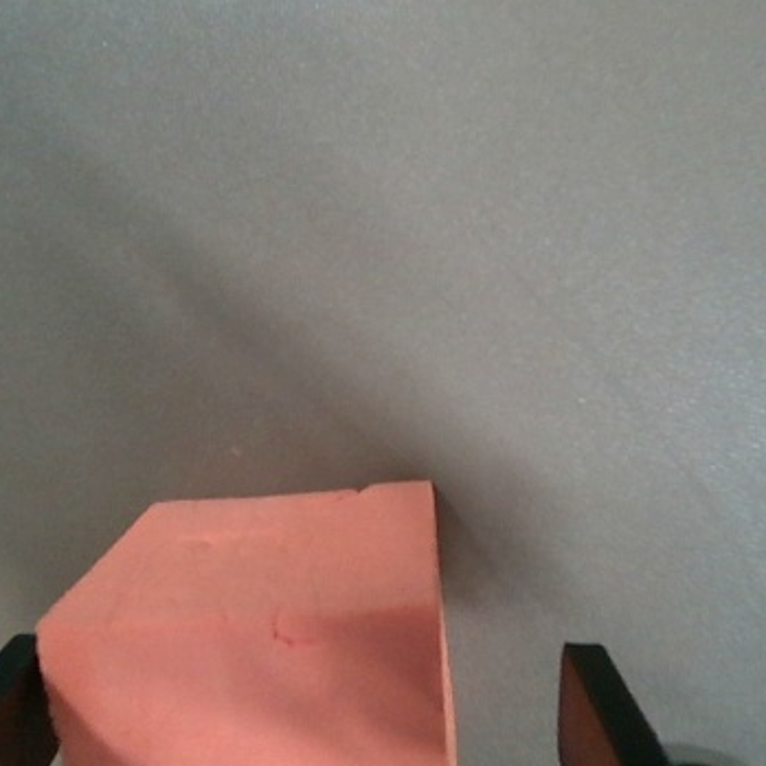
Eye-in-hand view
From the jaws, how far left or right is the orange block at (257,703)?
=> 0.006 meters to the left
